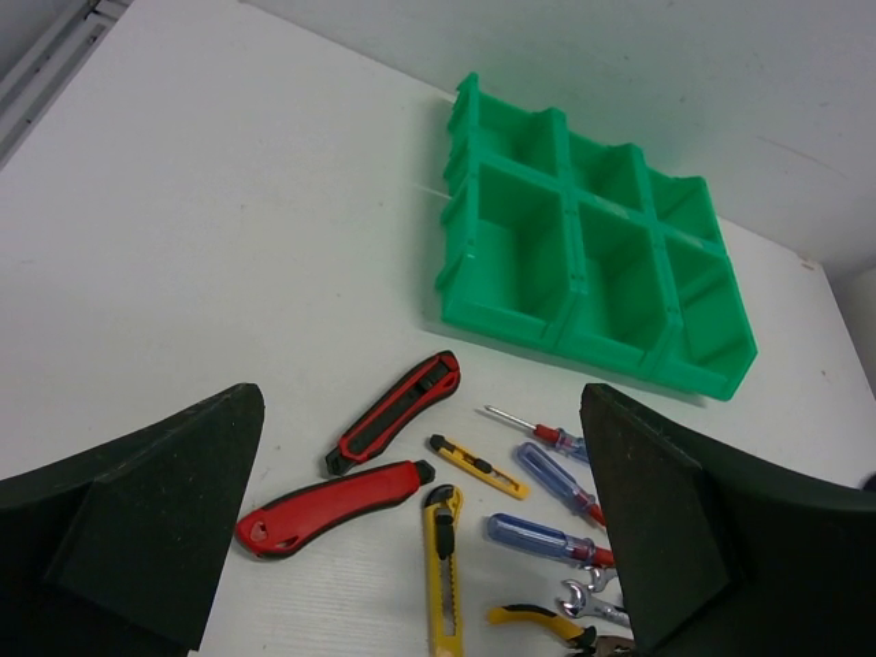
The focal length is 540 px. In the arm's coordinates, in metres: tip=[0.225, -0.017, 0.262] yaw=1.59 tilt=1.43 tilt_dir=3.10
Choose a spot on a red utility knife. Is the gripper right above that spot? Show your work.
Red utility knife: at (288, 523)
Going straight down, the gripper lands at: (282, 540)
Gap right in the picture: about 0.002 m
Gap up in the picture: about 0.011 m
Picture right, in the arm's axes = (cos(yaw), sin(yaw)) = (cos(1.59), sin(1.59)) = (-0.019, 1.000)
Picture up, in the arm's axes = (-sin(yaw), cos(yaw)) = (-1.000, -0.019)
Move = gap right * picture right + gap up * picture up = 0.002 * (-0.019, 1.000) + 0.011 * (-1.000, -0.019) = (-0.011, 0.002) m
New position = tip + move = (0.225, -0.017) + (-0.011, 0.002) = (0.214, -0.015) m
Length of the move = sqrt((-0.011)^2 + 0.002^2) = 0.011 m
Lined up (within 0.02 m)? 0.011 < 0.02, so yes
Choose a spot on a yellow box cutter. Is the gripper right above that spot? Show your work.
Yellow box cutter: at (460, 457)
Going straight down, the gripper lands at: (282, 540)
Gap right in the picture: about 0.142 m
Gap up in the picture: about 0.079 m
Picture right, in the arm's axes = (cos(yaw), sin(yaw)) = (cos(1.59), sin(1.59)) = (-0.019, 1.000)
Picture up, in the arm's axes = (-sin(yaw), cos(yaw)) = (-1.000, -0.019)
Move = gap right * picture right + gap up * picture up = 0.142 * (-0.019, 1.000) + 0.079 * (-1.000, -0.019) = (-0.082, 0.140) m
New position = tip + move = (0.225, -0.017) + (-0.082, 0.140) = (0.143, 0.123) m
Length of the move = sqrt((-0.082)^2 + 0.140^2) = 0.162 m
Lined up (within 0.02 m)? 0.162 >= 0.02, so no
